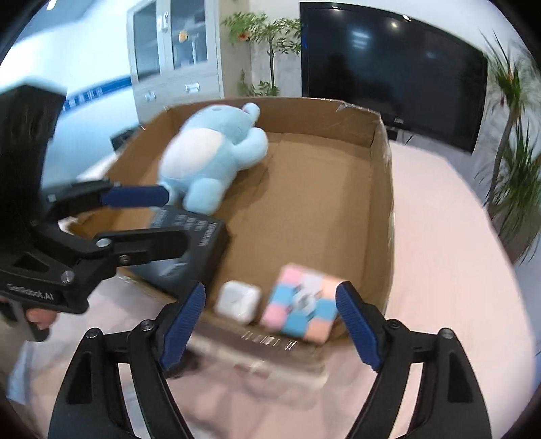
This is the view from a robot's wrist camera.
camera to the spot at (278, 80) distance pls
Options: 4026 mm | 1106 mm | 2110 mm | 7682 mm
1106 mm
Depth estimate for the pastel puzzle cube at (303, 306), please.
Options: 79 mm | 337 mm | 163 mm
163 mm
Judging by depth only, is the pink-covered table at (440, 270) nearer to the viewer than the white earbud case at (238, 302)?
Options: No | Yes
No
Camera-to-cabinet at (176, 57) range?
Options: 1798 mm | 7961 mm | 854 mm | 3783 mm
854 mm
Depth estimate for the blue plush toy at (210, 159), please.
Options: 238 mm | 81 mm | 139 mm
238 mm
What depth does the camera see the cardboard box at (382, 189) at?
Options: 210 mm | 399 mm
210 mm
depth of the spot at (128, 317)
Options: 203 mm | 352 mm
203 mm
